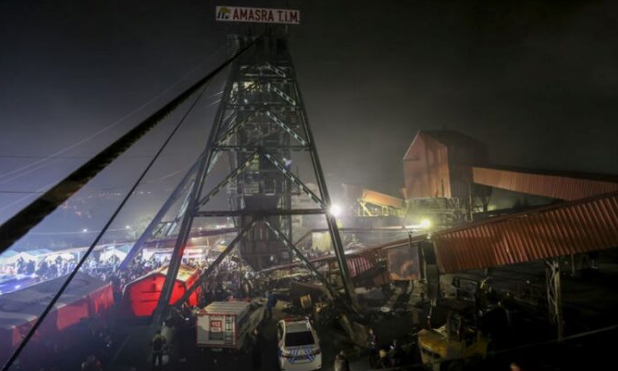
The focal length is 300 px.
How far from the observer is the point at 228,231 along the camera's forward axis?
1031 inches

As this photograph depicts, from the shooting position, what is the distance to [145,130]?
8.93 ft

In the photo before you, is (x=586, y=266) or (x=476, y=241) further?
(x=586, y=266)

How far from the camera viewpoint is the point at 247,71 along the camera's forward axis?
1385 cm

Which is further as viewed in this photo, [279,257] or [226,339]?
[279,257]

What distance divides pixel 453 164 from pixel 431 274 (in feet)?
77.0

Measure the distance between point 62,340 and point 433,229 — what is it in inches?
1111

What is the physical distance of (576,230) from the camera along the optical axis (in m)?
10.5

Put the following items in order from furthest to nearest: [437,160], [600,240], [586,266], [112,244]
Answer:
[437,160], [112,244], [586,266], [600,240]

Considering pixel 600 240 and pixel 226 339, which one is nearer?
pixel 600 240

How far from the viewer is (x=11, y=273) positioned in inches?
1053

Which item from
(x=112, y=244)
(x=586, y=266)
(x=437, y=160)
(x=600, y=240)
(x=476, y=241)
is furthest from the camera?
(x=437, y=160)

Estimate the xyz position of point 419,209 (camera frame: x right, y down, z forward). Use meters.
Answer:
(13.44, 2.94, 36.13)

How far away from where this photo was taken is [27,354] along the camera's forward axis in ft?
36.6

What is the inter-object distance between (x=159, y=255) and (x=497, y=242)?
28859mm

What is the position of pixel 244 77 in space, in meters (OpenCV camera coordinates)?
(-3.16, -5.27, 14.43)

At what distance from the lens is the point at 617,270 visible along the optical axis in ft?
81.0

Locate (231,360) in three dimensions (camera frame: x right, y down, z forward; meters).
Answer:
(-3.19, 7.22, 12.19)

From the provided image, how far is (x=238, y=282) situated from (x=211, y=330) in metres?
9.11

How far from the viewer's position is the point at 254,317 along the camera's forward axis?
14613mm

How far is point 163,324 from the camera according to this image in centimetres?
1125

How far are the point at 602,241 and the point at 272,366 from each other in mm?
12541

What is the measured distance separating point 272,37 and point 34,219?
570 inches
